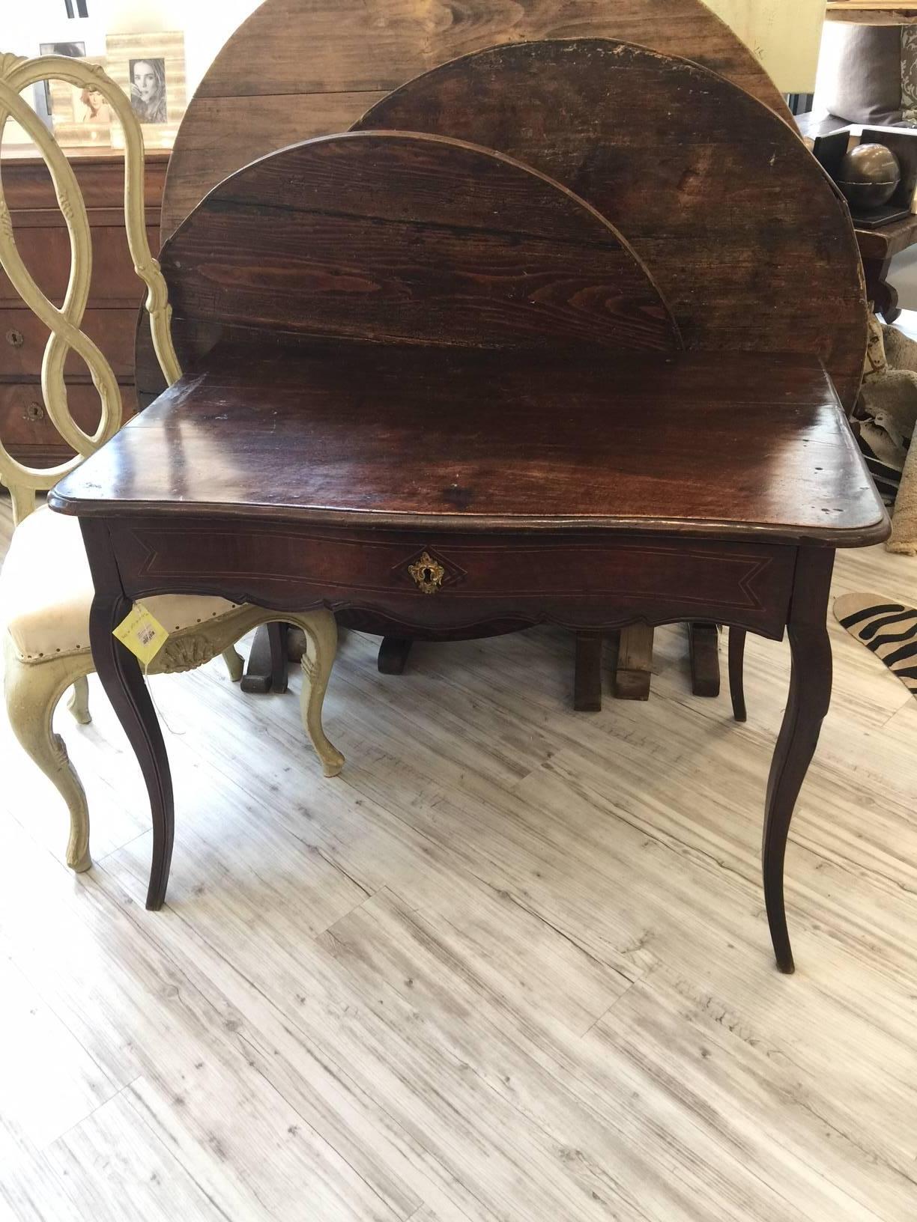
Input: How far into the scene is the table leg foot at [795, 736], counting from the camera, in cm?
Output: 199.3 cm
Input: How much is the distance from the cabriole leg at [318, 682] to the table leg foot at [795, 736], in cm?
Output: 96.0 cm
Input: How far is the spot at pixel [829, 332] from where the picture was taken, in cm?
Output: 229.0 cm
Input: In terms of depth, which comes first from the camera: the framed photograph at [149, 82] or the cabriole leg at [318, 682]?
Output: The cabriole leg
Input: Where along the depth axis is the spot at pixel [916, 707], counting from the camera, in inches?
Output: 107.8 in
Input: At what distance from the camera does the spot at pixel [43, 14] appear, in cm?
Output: 345.1 cm
